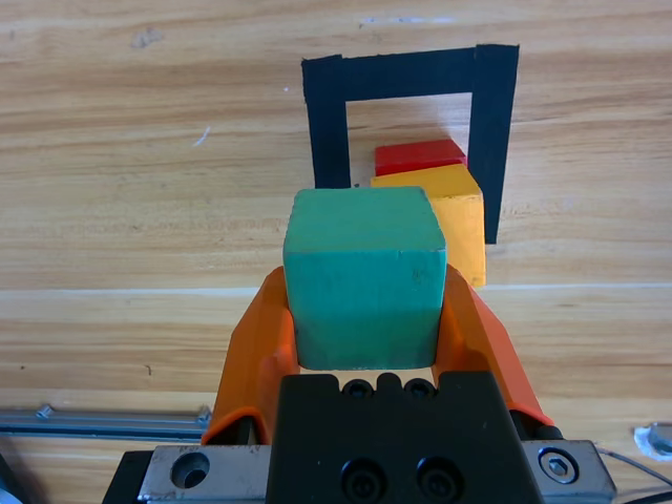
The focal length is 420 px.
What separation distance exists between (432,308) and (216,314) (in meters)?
0.20

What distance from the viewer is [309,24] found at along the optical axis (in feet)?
0.64

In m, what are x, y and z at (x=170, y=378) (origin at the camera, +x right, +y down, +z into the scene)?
(-0.123, 0.093, 0.309)

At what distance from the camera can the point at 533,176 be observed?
217 mm

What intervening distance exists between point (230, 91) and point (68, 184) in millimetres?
117

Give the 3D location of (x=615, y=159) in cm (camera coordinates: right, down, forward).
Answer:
(14.3, -4.9, 20.8)

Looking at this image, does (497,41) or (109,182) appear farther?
(109,182)

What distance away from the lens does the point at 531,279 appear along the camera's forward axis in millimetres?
244

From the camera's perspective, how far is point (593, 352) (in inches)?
10.37

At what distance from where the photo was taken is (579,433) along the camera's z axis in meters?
0.30

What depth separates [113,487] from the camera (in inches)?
2.81

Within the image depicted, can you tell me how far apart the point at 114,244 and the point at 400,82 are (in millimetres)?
196

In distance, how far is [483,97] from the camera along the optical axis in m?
0.20

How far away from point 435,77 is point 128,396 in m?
0.31

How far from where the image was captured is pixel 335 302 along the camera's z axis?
0.11 meters

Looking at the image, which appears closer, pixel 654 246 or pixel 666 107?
pixel 666 107

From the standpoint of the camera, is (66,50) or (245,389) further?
(66,50)
